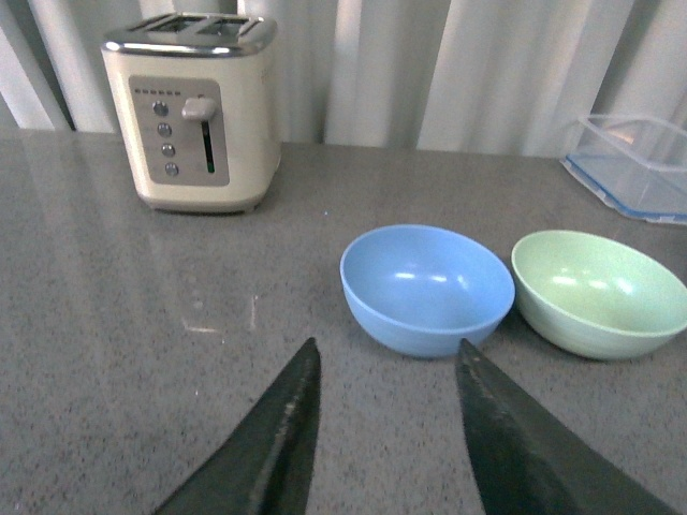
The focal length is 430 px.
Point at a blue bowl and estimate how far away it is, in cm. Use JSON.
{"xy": [425, 289], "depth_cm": 38.3}
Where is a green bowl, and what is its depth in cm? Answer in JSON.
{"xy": [595, 295], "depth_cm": 38.6}
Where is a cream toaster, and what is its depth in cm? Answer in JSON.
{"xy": [191, 75], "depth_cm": 39.5}
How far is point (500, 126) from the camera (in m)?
0.703
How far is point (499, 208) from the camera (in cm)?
55.5
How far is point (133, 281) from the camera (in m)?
0.395
